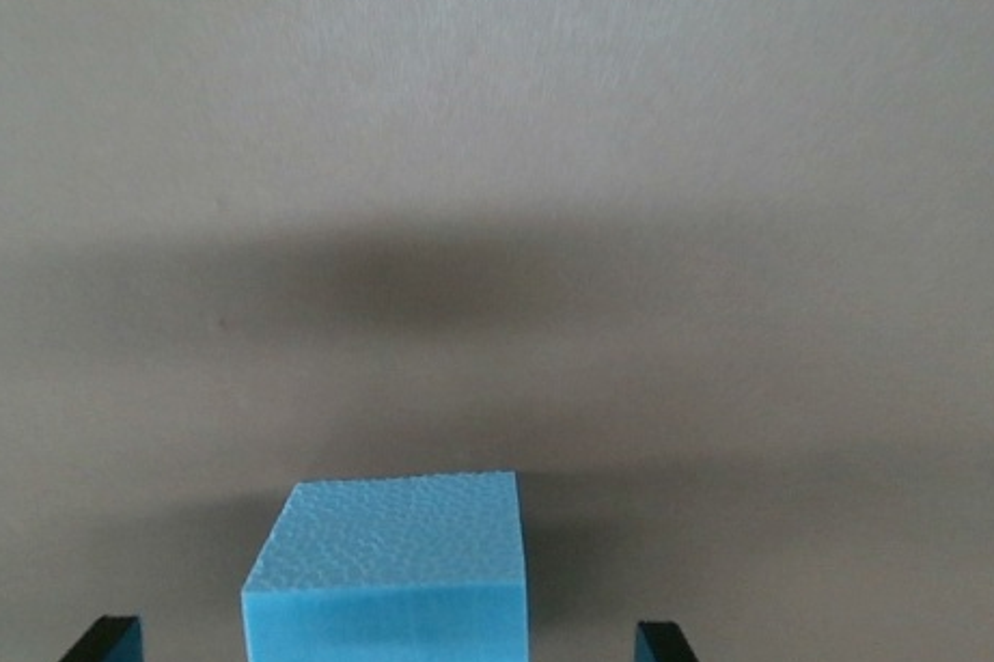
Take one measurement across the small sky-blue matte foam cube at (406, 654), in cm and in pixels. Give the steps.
Real size ~ 5.2 cm
Edge pixels: (250, 660), (526, 650)
Apparent size = sqrt((526 - 250)**2 + (660 - 650)**2) = 276 px
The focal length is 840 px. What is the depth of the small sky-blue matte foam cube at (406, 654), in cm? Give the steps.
Distance from the camera = focal length * real size / apparent size = 840 * 5.2 / 276 = 15.8 cm
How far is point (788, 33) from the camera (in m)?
0.182
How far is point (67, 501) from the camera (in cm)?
21.6
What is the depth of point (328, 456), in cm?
21.1
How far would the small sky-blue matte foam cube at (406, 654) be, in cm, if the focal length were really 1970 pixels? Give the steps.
Distance from the camera = focal length * real size / apparent size = 1970 * 5.2 / 276 = 37.1 cm
